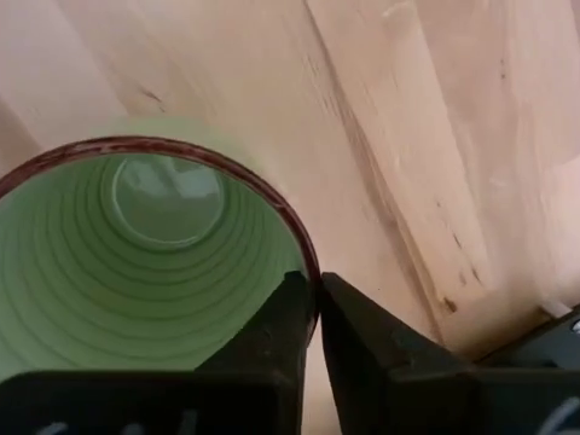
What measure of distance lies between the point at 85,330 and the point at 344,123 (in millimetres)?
143

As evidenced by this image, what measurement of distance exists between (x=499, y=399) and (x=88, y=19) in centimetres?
18.3

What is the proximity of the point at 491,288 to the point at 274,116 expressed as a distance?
0.591ft

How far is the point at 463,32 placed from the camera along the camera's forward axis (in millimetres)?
188

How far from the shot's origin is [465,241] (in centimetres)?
23.7

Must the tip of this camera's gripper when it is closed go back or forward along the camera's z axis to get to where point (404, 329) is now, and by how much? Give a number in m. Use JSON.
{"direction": "back", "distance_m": 0.038}

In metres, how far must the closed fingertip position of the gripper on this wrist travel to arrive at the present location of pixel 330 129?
0.105

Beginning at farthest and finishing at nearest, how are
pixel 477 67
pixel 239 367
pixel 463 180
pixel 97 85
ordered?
pixel 463 180 > pixel 477 67 > pixel 97 85 > pixel 239 367

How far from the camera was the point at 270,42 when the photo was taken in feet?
0.565

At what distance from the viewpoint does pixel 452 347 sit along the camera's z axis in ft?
0.883

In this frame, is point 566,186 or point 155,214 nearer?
point 155,214

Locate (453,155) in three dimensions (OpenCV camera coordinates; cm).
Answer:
(8.8, -3.3, 21.2)

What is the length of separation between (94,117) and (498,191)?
21.6cm

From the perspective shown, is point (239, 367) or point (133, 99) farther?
point (133, 99)

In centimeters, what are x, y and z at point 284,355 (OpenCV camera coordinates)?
(-0.1, 2.2, 6.1)

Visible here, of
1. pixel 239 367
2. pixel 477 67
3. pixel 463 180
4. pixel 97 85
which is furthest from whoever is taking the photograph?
pixel 463 180

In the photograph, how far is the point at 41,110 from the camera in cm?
16.4

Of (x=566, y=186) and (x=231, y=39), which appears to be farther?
(x=566, y=186)

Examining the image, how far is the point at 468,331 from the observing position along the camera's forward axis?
0.876 ft

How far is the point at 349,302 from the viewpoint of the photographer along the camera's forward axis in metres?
0.085

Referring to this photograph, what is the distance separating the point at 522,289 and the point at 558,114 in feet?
0.373

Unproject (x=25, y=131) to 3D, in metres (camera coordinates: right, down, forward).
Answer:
(-0.115, -0.037, 0.165)

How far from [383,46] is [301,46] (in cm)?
3.9

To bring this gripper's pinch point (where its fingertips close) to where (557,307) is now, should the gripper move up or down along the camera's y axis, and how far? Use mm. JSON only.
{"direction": "down", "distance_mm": 43}

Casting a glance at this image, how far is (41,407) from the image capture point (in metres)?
0.034

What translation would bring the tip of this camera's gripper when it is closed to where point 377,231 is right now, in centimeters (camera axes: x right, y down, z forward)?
(4.2, -1.1, 11.2)

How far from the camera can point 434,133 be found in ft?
0.674
